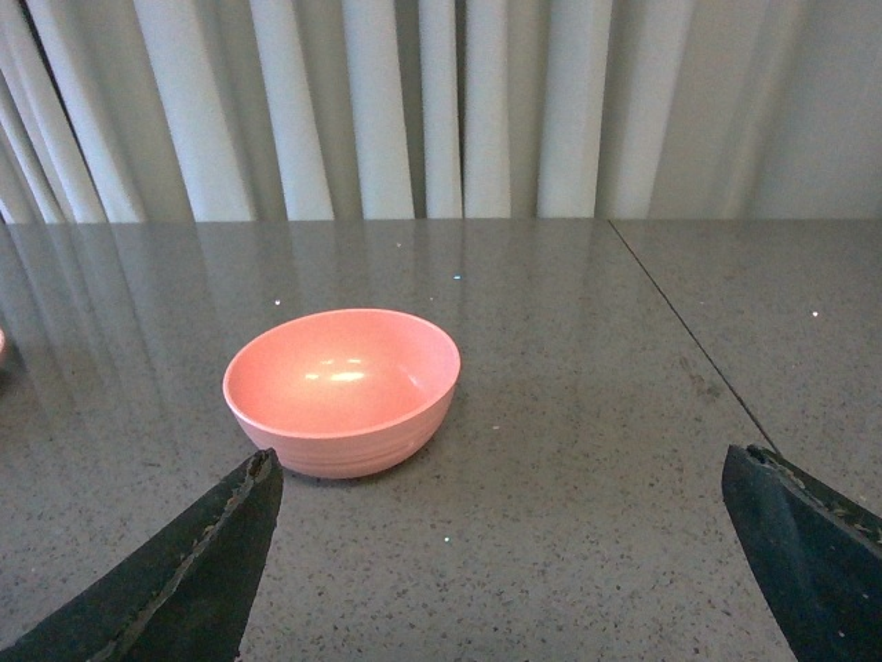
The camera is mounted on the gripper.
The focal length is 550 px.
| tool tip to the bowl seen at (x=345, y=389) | 28.8 centimetres. |
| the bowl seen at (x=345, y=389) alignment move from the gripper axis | Left: 7.5 centimetres, down: 15.1 centimetres. |
